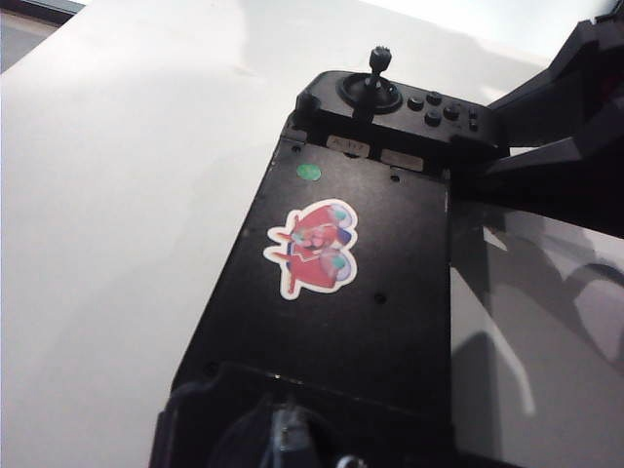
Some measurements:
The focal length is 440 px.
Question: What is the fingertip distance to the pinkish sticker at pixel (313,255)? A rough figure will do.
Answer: About 0.07 meters

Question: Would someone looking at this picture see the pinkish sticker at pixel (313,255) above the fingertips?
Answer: Yes

